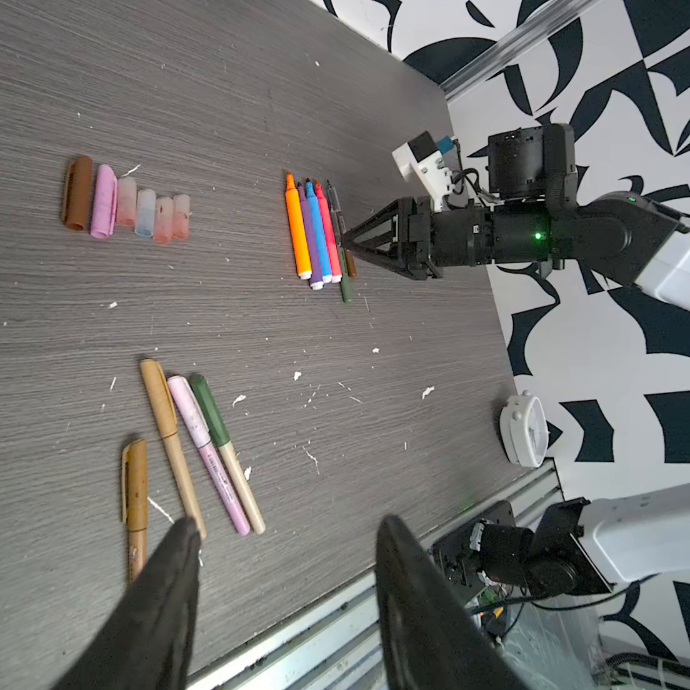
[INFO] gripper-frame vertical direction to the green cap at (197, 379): down
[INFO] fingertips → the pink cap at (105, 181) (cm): 32.3
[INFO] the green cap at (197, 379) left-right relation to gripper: left
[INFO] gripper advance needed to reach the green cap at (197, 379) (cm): 23.0
